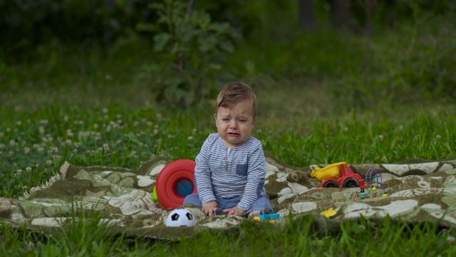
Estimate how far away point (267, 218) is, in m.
3.53
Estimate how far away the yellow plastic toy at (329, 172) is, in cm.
441.8
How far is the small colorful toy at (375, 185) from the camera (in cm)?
430.9
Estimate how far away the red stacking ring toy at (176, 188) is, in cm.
420.3
